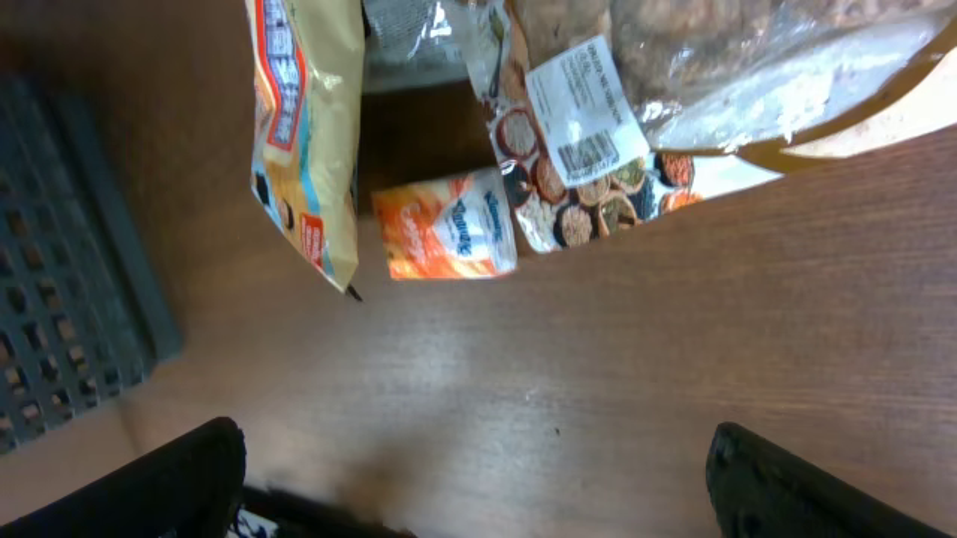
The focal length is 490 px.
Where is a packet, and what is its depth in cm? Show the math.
Location: (443, 215)
Endpoints: (435, 181), (455, 279)
Apparent size = √((455 - 435)² + (279 - 181)²) = 100 px
Real size ≈ 5.0 cm
Distance from the camera = focal length × real size / apparent size = 490 × 5.0 / 100 = 24.5 cm
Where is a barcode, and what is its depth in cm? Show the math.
Location: (589, 156)
Endpoints: (563, 165), (613, 145)
Apparent size = √((613 - 563)² + (165 - 145)²) = 54 px
Real size ≈ 2.2 cm
Distance from the camera = focal length × real size / apparent size = 490 × 2.2 / 54 = 20.0 cm
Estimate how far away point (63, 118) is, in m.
0.509
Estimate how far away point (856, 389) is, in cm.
18.2
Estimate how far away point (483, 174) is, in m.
0.233
